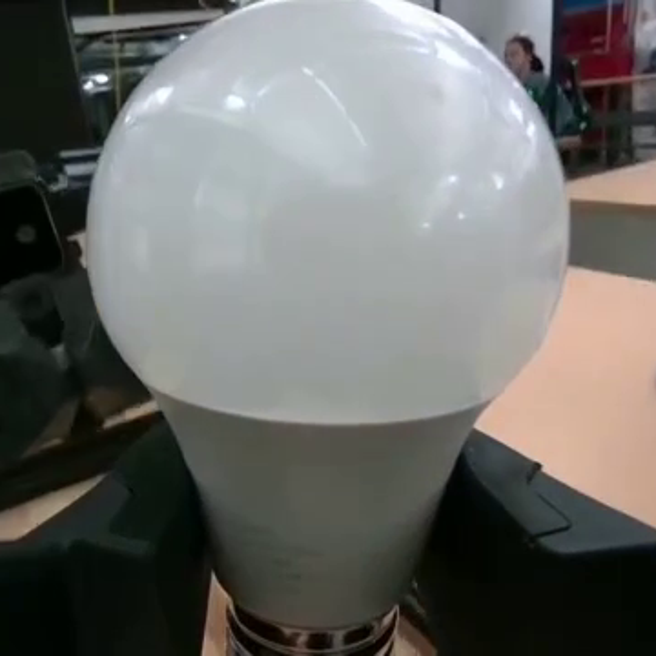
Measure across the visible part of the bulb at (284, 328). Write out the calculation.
True size ≈ 5.2 cm
Opposite edges: (106, 328), (547, 328)
Size in pixels = 547 - 106 = 441 px
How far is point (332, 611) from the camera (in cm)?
8.3
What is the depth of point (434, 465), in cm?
7.1
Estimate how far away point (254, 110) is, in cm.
6.1
